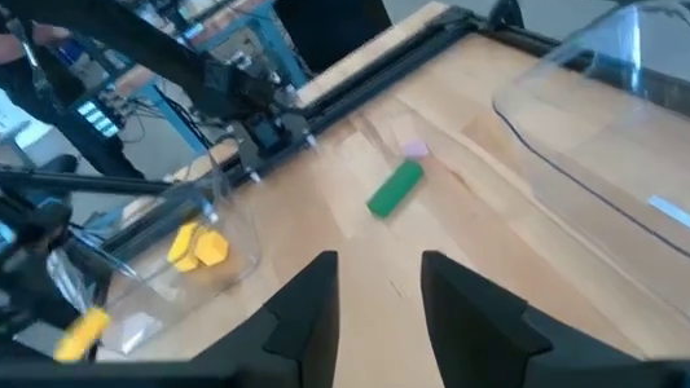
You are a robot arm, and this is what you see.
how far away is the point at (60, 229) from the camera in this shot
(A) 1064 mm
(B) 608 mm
B
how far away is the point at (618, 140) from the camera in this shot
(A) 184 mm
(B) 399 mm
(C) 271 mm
B
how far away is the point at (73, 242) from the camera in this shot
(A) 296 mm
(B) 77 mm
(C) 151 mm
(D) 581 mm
D
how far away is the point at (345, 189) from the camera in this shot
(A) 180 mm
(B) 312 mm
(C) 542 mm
C
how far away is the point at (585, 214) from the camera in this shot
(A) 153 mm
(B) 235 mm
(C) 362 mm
C
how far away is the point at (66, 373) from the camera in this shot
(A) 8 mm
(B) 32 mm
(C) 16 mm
B
